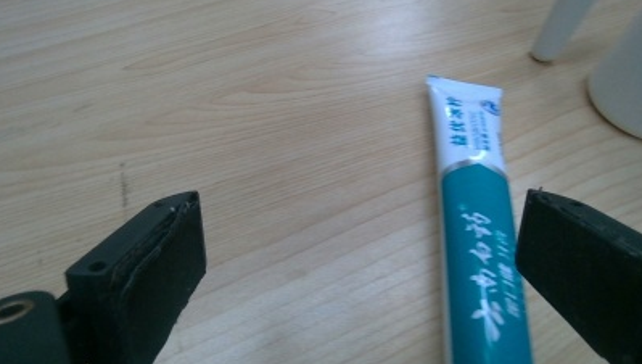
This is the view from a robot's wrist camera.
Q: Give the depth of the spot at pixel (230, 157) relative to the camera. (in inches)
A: 7.9 inches
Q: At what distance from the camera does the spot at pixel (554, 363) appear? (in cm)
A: 14.3 centimeters
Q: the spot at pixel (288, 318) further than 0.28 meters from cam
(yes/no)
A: no
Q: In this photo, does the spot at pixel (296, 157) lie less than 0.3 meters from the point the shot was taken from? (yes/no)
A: yes
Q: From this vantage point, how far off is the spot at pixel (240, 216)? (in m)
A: 0.181 meters
